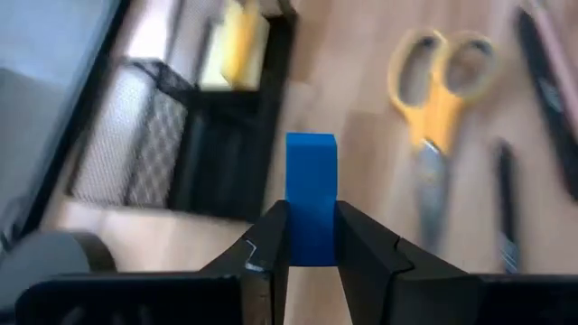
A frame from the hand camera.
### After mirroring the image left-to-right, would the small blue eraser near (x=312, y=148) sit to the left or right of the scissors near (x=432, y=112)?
Right.

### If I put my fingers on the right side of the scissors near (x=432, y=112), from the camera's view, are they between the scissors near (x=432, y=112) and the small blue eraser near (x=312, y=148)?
No.

